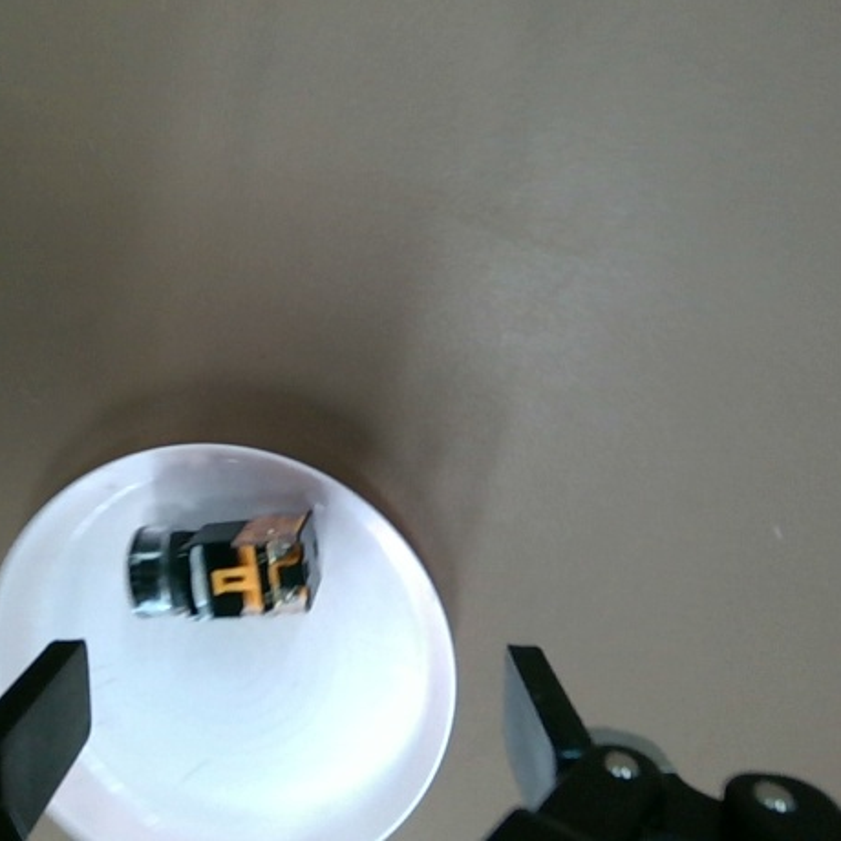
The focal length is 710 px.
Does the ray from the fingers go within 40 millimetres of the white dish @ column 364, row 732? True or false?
False
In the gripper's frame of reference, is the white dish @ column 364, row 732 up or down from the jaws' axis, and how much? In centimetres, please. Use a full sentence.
In the gripper frame, the vertical correction needed to align with the white dish @ column 364, row 732 is 8.8 centimetres down.
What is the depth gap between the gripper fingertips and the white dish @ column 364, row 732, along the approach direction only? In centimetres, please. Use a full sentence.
Counting only the direction the gripper points, the white dish @ column 364, row 732 is ahead of the jaw tips by 11.4 centimetres.
